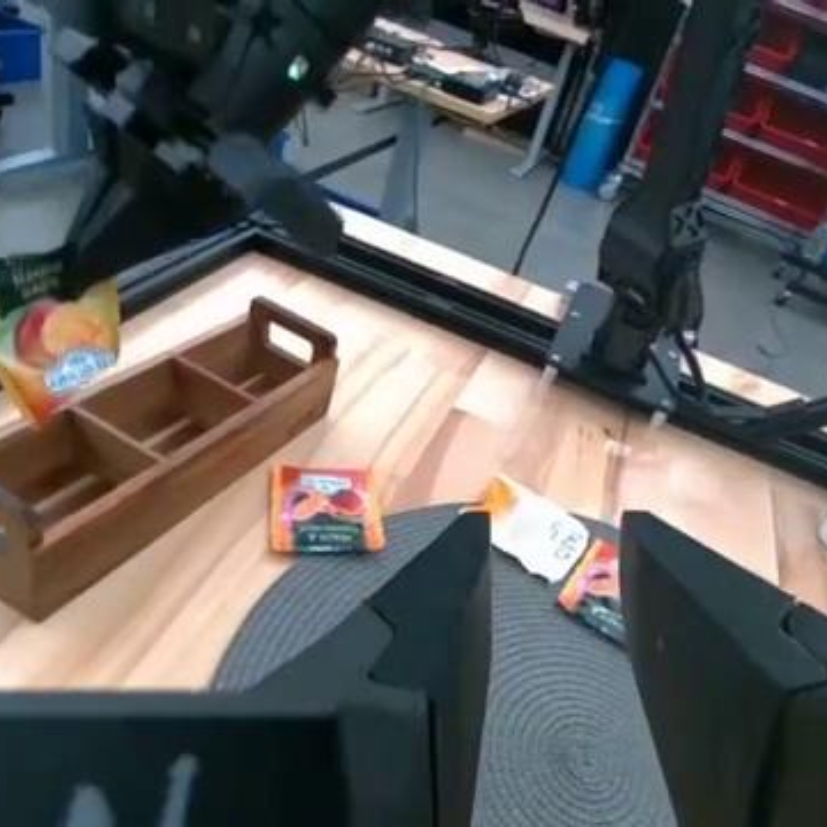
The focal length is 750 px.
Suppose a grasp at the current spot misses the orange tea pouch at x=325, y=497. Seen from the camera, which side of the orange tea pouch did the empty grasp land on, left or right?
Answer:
right
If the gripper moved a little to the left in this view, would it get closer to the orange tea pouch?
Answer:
yes
